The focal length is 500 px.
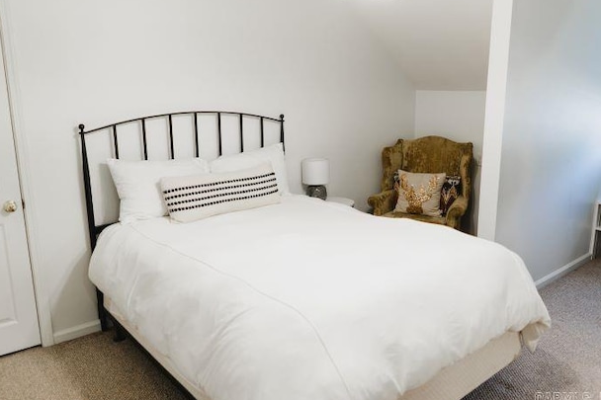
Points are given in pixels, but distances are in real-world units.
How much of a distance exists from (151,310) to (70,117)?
130 centimetres

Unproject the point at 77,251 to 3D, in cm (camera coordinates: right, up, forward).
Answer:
(-130, -30, 295)

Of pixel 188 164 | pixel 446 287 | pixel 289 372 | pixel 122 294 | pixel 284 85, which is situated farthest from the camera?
pixel 284 85

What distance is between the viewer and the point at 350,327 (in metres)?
1.67

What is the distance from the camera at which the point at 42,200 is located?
279 cm

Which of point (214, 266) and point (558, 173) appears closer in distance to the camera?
point (214, 266)

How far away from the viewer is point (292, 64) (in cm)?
372

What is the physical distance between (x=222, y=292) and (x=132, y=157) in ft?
5.01

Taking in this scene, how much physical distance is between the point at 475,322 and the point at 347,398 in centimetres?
73

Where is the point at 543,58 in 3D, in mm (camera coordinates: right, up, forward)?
(1533, 893, 3148)

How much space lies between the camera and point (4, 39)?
256 centimetres

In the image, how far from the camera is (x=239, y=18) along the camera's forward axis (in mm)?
3379

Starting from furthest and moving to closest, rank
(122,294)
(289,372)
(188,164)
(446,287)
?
1. (188,164)
2. (122,294)
3. (446,287)
4. (289,372)

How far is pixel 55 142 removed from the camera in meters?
2.77

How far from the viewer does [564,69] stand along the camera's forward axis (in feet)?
11.1

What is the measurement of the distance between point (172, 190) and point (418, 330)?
1.59 meters

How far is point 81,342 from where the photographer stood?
2974mm

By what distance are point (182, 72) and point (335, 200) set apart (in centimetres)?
153

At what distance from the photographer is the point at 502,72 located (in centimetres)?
290

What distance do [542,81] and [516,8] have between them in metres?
0.58

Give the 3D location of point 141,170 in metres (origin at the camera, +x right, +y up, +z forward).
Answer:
(-0.90, 0.17, 2.87)

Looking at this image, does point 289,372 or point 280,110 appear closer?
point 289,372

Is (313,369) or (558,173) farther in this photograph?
(558,173)
